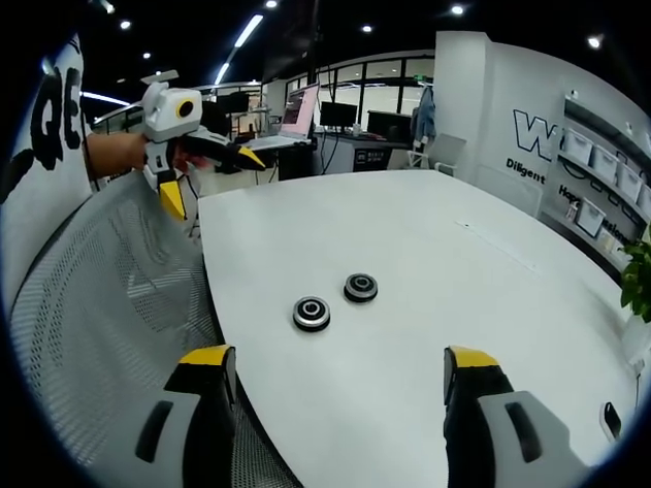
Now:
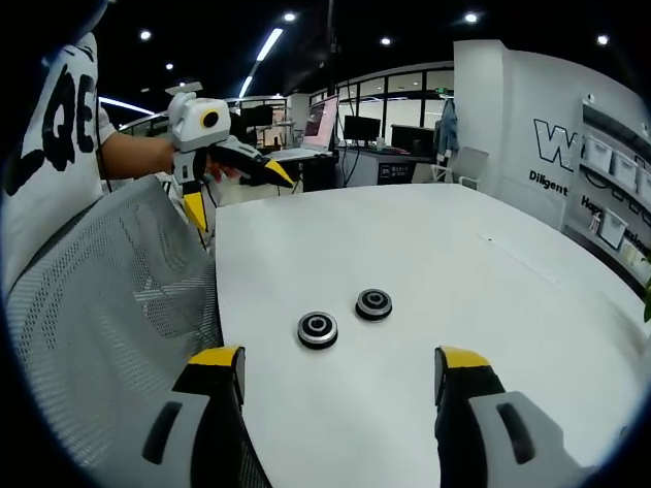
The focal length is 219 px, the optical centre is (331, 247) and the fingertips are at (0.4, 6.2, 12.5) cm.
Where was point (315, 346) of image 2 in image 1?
[310, 329]
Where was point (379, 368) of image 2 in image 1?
[370, 348]
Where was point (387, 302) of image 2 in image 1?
[373, 286]
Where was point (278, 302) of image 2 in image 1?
[267, 290]
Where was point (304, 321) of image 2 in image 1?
[299, 305]
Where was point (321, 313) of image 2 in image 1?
[314, 297]
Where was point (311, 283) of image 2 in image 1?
[299, 269]
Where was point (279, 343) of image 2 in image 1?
[275, 327]
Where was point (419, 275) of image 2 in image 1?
[401, 260]
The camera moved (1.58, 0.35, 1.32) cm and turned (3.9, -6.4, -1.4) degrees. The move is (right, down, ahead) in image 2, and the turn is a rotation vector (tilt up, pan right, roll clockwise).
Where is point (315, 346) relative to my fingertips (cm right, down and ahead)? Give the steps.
In image 1: (310, 329)
Lens distortion: small
With the camera's turn undone = (310, 329) rotated by (-3.9, 6.4, 1.4) degrees = (332, 346)
Parallax in x = 332 - 315 = 17 px
Pixels from centre = 332 - 331 = 1 px
Depth = (focal length * move right - pixels from centre * move ahead) / parallax = (219 * 1.58 - 1 * 1.32) / 17 = (346.02 - 1.32) / 17 = 344.7 / 17 = 20.3 cm
Right of the camera ≈ -1.6 cm
Down from the camera ≈ 10.0 cm
Offset = (right, down, depth) - fingertips = (-1.6, 10.0, 20.3) - (0.4, 6.2, 12.5) = (-2.0, 3.8, 7.8) cm
If I closed now, would that point be between the fingertips? no
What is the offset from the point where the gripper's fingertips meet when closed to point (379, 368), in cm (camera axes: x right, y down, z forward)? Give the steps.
In image 1: (370, 348)
Lens distortion: too large to triangulate
Depth by eye ≈ 19.2 cm
Right of the camera ≈ 4.8 cm
Down from the camera ≈ 12.3 cm
Offset = (right, down, depth) - fingertips = (4.8, 12.3, 19.2) - (0.4, 6.2, 12.5) = (4.4, 6.1, 6.7) cm
If I closed now, would that point be between the fingertips? no
